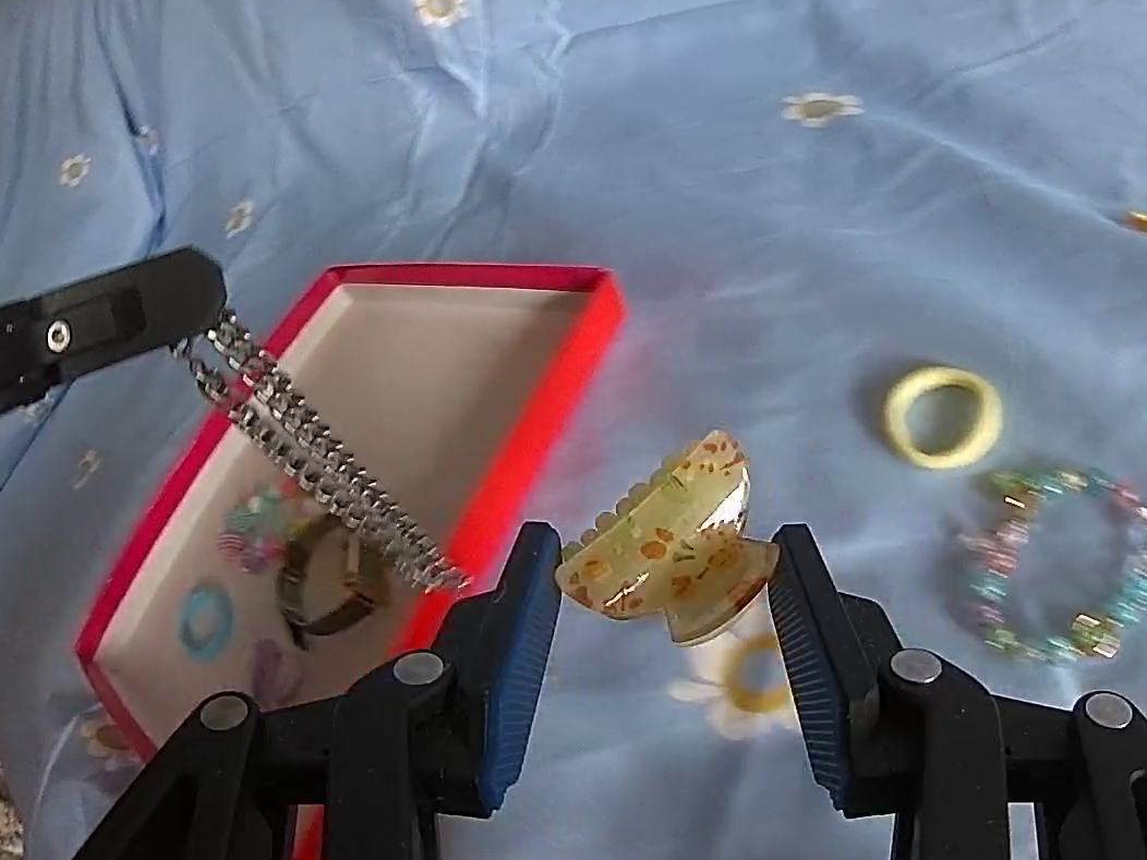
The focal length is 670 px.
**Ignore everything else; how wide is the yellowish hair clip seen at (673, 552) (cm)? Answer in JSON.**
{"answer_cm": 3.4}

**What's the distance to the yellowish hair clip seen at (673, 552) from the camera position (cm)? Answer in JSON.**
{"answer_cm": 11.7}

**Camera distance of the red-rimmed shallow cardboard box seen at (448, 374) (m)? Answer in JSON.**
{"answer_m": 0.318}

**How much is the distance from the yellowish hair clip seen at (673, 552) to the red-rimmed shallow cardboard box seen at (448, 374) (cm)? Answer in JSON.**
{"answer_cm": 22.9}

